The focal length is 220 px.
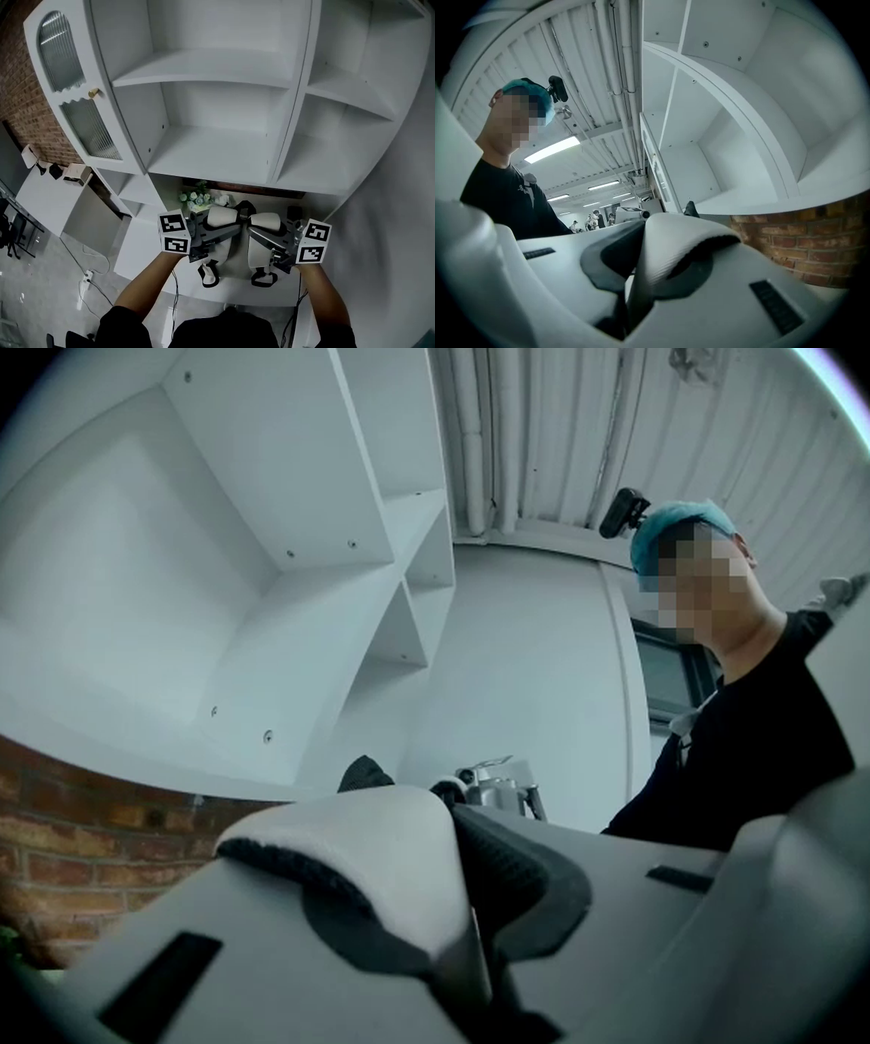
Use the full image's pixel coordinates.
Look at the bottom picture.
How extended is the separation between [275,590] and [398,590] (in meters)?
0.213

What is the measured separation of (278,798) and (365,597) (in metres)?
0.247

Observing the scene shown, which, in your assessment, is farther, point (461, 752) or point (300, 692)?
point (461, 752)

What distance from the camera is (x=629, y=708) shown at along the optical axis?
0.729 meters

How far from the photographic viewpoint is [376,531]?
249 mm

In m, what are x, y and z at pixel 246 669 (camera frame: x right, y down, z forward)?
(-0.255, -0.037, 0.252)

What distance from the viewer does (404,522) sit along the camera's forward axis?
14.05 inches

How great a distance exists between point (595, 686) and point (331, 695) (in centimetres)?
95.3

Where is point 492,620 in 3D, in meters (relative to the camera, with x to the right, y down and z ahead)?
(0.262, -0.347, 0.988)

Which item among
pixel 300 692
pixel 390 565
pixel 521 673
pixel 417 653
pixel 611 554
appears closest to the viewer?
pixel 300 692

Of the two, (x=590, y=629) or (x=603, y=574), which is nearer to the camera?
(x=590, y=629)

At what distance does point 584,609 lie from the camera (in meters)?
0.963

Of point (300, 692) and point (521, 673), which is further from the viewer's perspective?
point (521, 673)

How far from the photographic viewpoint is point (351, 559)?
11.60 inches

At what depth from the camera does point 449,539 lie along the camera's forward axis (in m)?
0.518

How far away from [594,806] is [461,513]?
4.730ft

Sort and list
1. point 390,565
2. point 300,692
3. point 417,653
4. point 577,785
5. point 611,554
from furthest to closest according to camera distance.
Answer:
point 611,554, point 577,785, point 417,653, point 390,565, point 300,692

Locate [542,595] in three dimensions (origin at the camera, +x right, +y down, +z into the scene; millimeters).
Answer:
(546, -515, 1023)

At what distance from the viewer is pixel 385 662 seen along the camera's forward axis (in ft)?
1.840

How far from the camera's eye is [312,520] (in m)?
0.241

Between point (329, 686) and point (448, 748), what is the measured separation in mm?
605

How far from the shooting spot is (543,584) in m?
1.060

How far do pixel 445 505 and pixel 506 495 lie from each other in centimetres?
64.3
